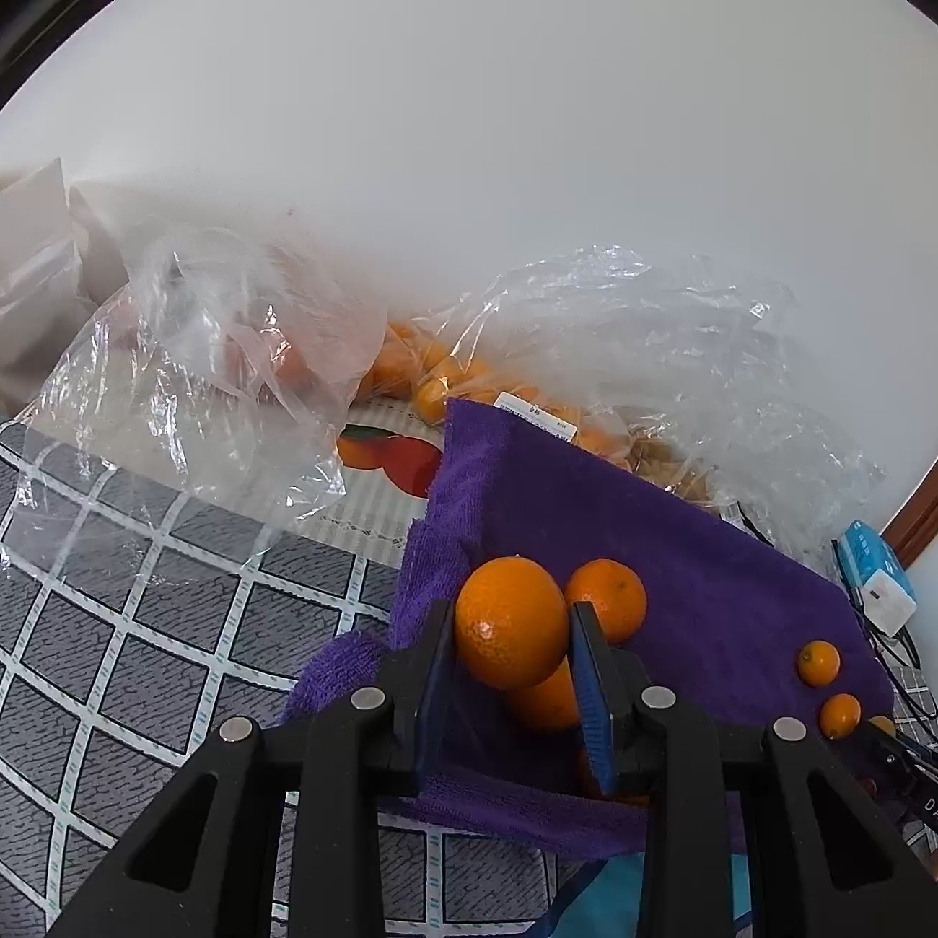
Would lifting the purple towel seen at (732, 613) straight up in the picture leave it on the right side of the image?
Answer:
yes
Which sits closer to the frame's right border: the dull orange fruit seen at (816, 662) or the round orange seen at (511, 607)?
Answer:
the dull orange fruit
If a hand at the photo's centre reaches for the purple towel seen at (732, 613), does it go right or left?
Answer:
right
